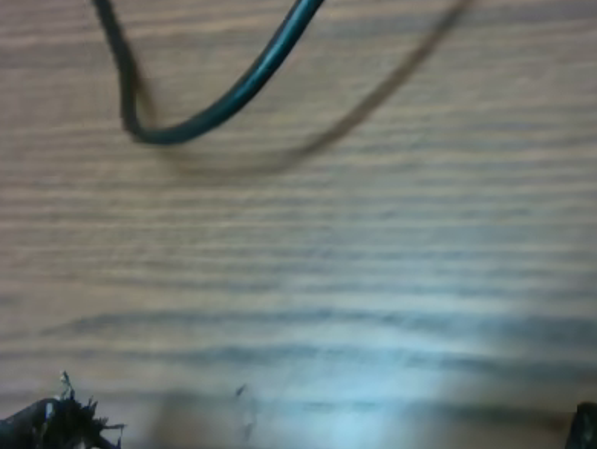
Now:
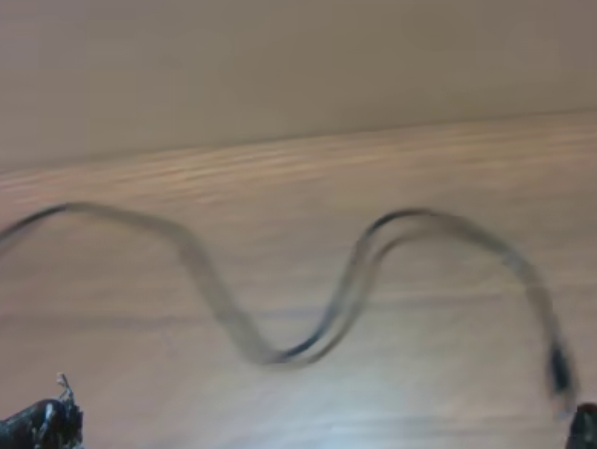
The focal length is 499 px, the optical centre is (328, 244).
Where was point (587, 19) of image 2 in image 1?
out of view
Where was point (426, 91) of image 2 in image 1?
out of view
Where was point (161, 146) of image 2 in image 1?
out of view
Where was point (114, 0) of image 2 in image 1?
out of view
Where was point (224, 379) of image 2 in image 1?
[82, 183]
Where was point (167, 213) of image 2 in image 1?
out of view
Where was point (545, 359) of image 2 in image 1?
out of view
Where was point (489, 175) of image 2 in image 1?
out of view
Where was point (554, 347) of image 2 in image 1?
out of view
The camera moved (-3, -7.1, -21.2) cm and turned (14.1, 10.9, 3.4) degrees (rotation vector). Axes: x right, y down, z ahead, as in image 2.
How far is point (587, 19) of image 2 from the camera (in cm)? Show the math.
Same point in image 1: out of view, so can't triangulate
Estimated depth: about 36.1 cm
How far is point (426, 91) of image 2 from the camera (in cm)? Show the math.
Same point in image 1: out of view, so can't triangulate
Estimated depth: about 41.2 cm
